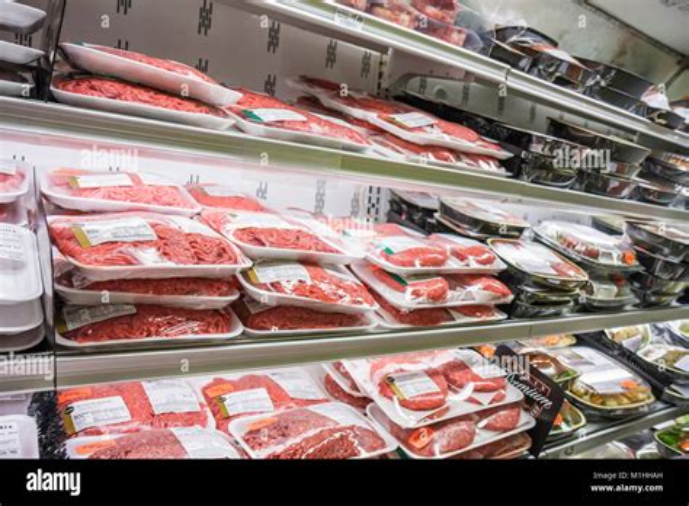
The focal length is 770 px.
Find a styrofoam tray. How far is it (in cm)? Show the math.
Pixel: (156, 340)
Endpoints: (57, 343), (243, 329)
Apparent size = √((243 - 57)² + (343 - 329)²) = 187 px
Real size ≈ 22.8 cm
Depth = focal length × real size / apparent size = 770 × 22.8 / 187 = 93.9 cm
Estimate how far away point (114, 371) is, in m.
0.83
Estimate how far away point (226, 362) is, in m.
0.90
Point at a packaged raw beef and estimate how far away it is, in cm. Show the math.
Pixel: (144, 246)
Endpoints: (51, 237), (247, 259)
Apparent size = √((247 - 51)² + (259 - 237)²) = 197 px
Real size ≈ 22.6 cm
Depth = focal length × real size / apparent size = 770 × 22.6 / 197 = 88.3 cm
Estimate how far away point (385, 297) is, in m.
1.10
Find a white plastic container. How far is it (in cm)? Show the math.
Pixel: (111, 204)
Endpoints: (41, 188), (199, 205)
Apparent size = √((199 - 41)² + (205 - 188)²) = 159 px
Real size ≈ 19.2 cm
Depth = focal length × real size / apparent size = 770 × 19.2 / 159 = 93.0 cm
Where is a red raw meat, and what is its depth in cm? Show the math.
Pixel: (128, 250)
Endpoints: (51, 236), (236, 252)
Apparent size = √((236 - 51)² + (252 - 236)²) = 186 px
Real size ≈ 21.7 cm
Depth = focal length × real size / apparent size = 770 × 21.7 / 186 = 89.8 cm
